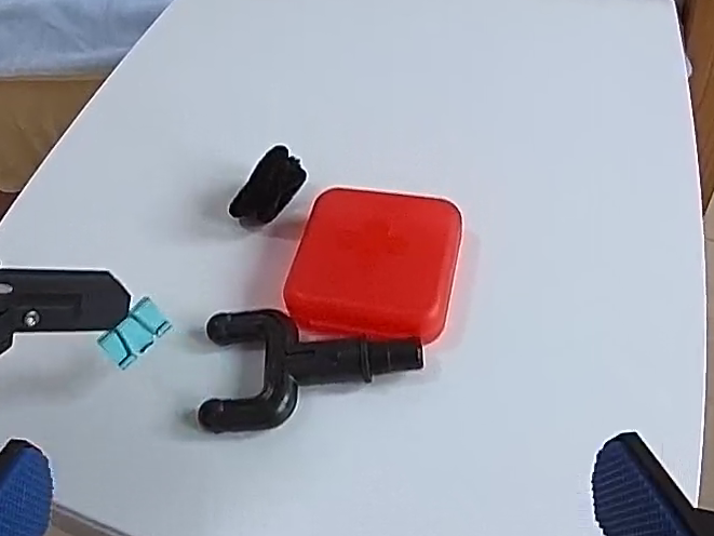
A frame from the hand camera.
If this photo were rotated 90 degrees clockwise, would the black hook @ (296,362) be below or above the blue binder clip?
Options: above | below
below
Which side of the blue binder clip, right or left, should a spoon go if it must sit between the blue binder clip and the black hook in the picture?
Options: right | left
right
